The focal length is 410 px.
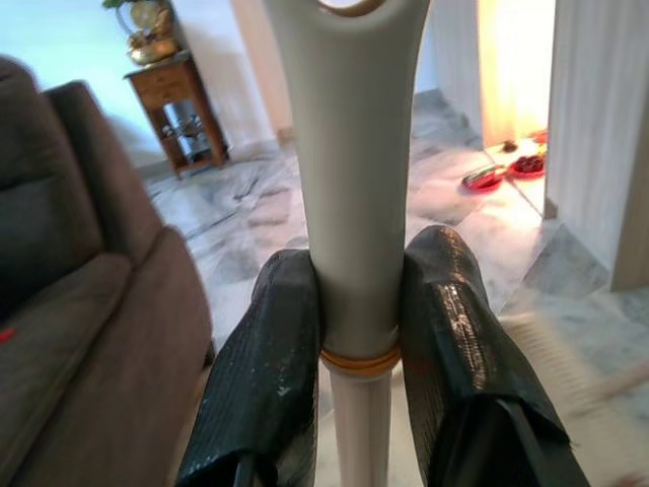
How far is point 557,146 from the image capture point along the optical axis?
1.237 meters

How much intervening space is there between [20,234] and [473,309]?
92.0cm

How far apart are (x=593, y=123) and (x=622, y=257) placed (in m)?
0.340

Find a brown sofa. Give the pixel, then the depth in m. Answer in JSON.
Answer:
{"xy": [81, 305], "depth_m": 0.771}

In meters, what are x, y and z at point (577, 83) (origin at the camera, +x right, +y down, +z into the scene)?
(0.638, -0.407, 1.054)

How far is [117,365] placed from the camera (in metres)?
0.804

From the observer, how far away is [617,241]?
3.322 feet

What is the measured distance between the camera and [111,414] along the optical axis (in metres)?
0.784

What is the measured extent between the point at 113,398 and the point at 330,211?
88.0 cm

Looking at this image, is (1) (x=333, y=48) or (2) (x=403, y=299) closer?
(1) (x=333, y=48)

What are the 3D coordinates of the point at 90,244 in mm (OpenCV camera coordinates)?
(-481, 3, 838)

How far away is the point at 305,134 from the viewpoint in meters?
0.071

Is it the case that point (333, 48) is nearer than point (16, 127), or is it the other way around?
point (333, 48)

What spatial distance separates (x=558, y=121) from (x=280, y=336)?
4.495ft

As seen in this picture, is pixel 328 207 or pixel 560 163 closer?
pixel 328 207

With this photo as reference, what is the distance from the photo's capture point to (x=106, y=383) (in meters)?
0.785

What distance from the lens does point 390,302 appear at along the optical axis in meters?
0.089

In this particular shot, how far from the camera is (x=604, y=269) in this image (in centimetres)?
113.7
